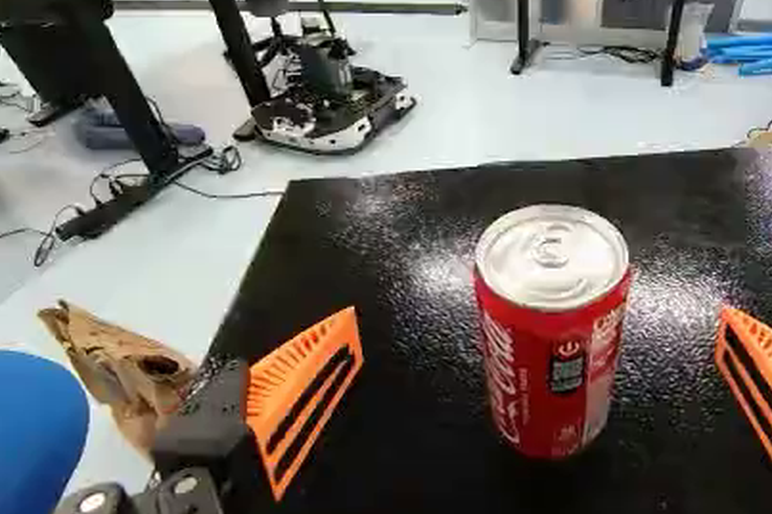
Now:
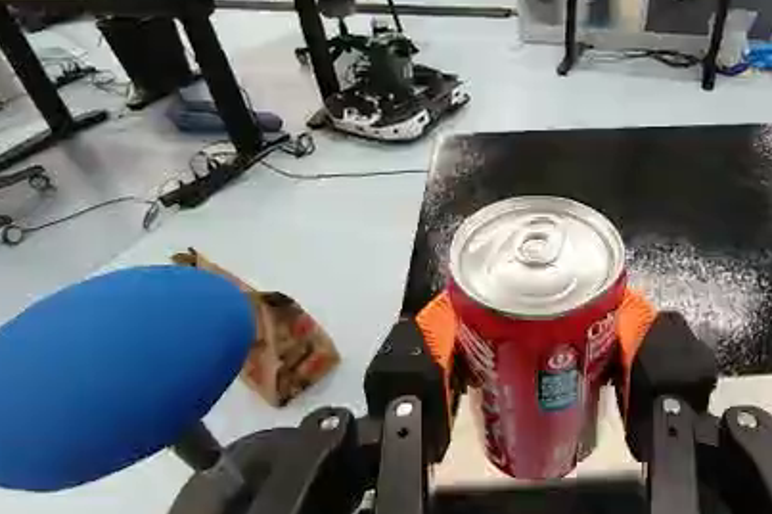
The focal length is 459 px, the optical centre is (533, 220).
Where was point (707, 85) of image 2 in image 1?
[666, 81]
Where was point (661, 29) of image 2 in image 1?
[617, 24]
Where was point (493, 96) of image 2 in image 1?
[443, 99]
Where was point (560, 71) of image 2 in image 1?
[513, 71]
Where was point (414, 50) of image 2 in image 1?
[351, 52]
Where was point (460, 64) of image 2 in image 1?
[405, 65]
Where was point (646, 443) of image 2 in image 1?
on the gripper
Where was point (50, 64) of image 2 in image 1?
out of view
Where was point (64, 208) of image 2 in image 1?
out of view
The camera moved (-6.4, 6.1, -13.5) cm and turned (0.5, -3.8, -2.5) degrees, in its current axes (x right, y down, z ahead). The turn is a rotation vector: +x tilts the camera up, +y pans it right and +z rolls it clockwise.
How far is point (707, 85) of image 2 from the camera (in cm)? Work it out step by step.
Match in image 1: (666, 81)
Lens distortion: small
With the camera's turn undone = (666, 81) rotated by (-0.5, 3.8, 2.5) degrees = (705, 89)
Shift in y = 89 - 85 = 4 px, too small to triangulate
Depth ~ 265.1 cm
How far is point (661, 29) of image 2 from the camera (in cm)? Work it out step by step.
Match in image 1: (617, 24)
Lens distortion: small
With the camera's turn undone = (617, 24) rotated by (-0.5, 3.8, 2.5) degrees = (657, 30)
Shift in x = 657 - 661 = -4 px, too small to triangulate
Depth ~ 297.1 cm
